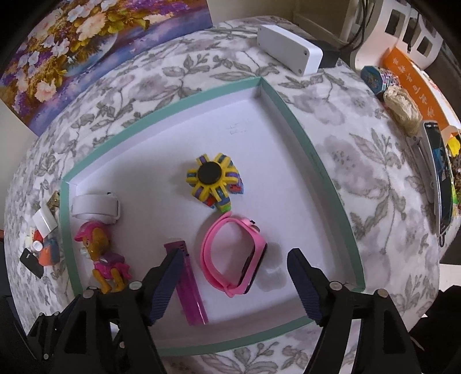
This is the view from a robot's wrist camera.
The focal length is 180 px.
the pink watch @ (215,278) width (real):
49 millimeters
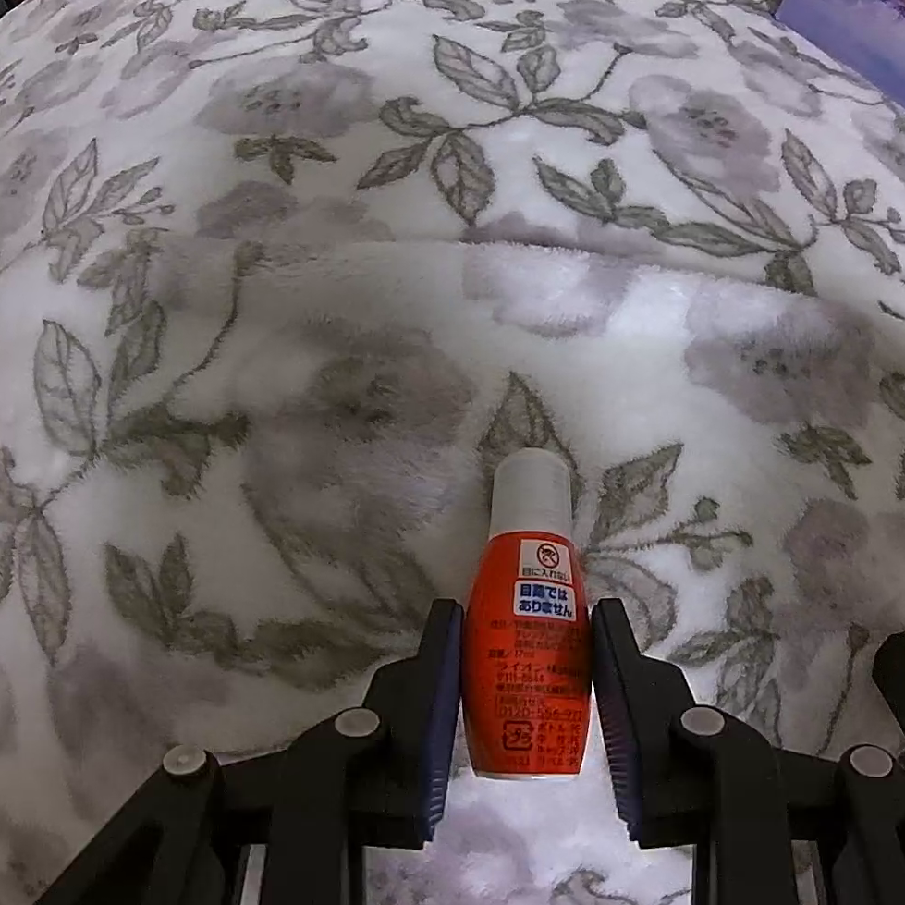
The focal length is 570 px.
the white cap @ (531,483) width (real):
18 millimeters
